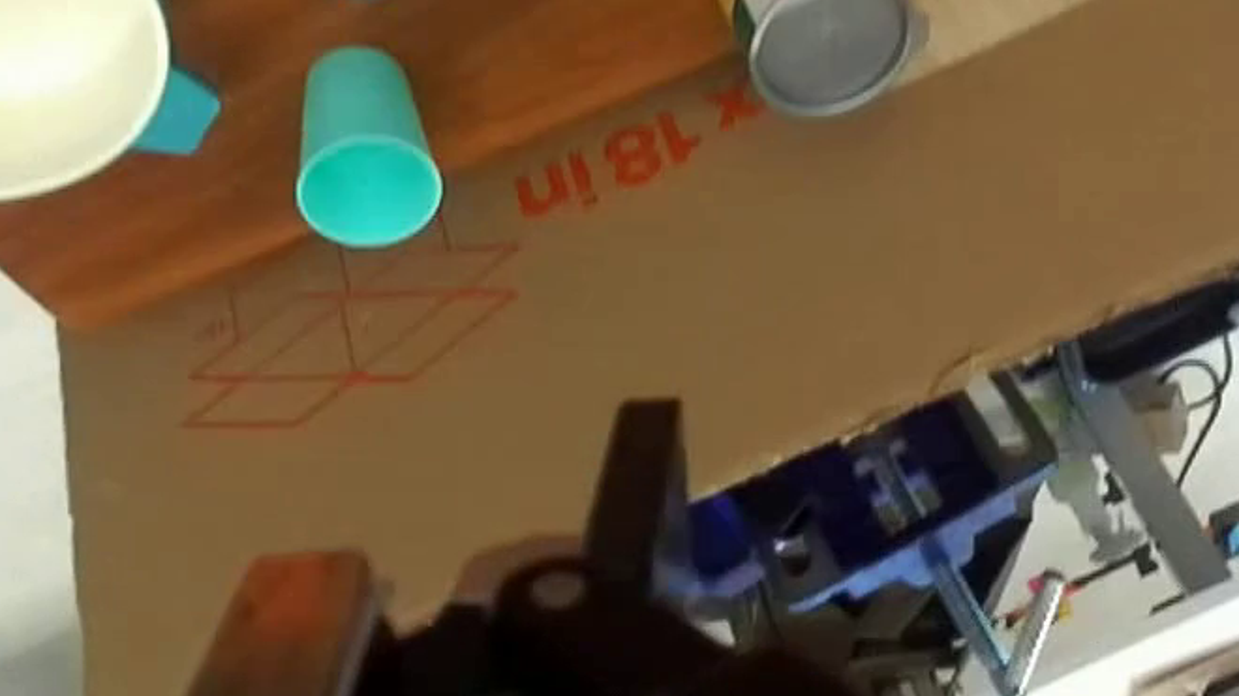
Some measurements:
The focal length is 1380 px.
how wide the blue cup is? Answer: about 41 millimeters
